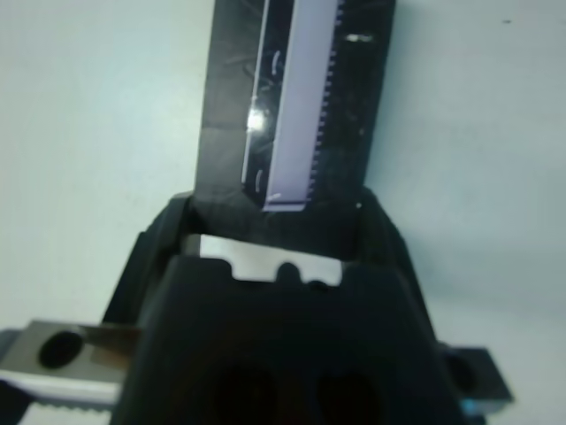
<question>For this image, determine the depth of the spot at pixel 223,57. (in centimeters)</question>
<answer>That's 9.1 centimeters.</answer>
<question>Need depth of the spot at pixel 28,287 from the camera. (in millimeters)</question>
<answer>166 millimeters, roughly.</answer>
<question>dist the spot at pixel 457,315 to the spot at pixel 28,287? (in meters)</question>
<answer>Looks like 0.251 meters.</answer>
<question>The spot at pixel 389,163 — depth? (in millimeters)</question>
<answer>123 millimeters, roughly.</answer>
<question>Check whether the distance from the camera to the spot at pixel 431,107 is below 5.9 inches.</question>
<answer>Yes</answer>
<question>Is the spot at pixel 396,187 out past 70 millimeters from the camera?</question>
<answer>Yes</answer>
